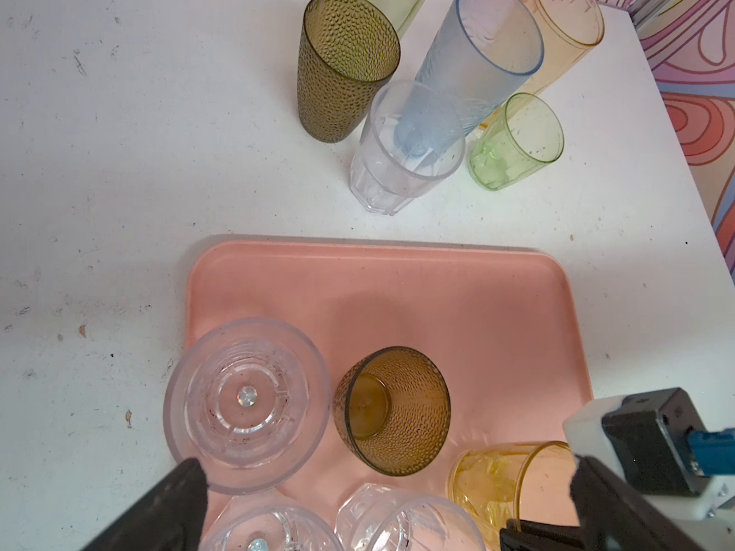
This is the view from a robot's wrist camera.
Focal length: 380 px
If the photo were flipped upside down, which of the dimpled olive-brown tumbler at (349, 45) or the amber tumbler at (391, 396) would end up nearer the top edge?
A: the amber tumbler
B: the dimpled olive-brown tumbler
=> A
Scanning the photo from top to bottom, which of the dimpled olive-brown tumbler at (349, 45) or the amber tumbler at (391, 396) would you reach first?
A: the amber tumbler
B: the dimpled olive-brown tumbler
=> B
